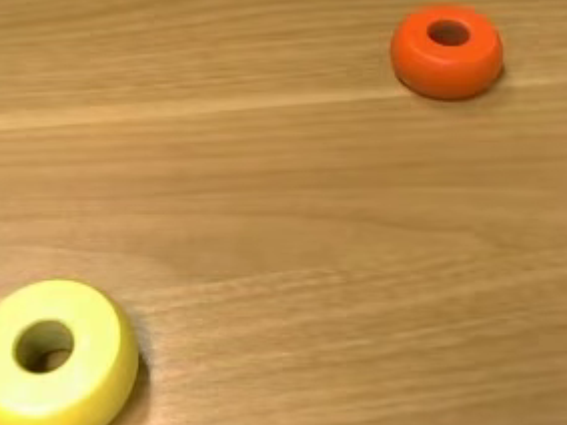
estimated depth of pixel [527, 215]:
275 mm
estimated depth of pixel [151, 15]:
350 mm
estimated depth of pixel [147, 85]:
319 mm
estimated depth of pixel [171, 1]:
355 mm
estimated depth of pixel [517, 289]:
256 mm
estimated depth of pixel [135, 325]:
247 mm
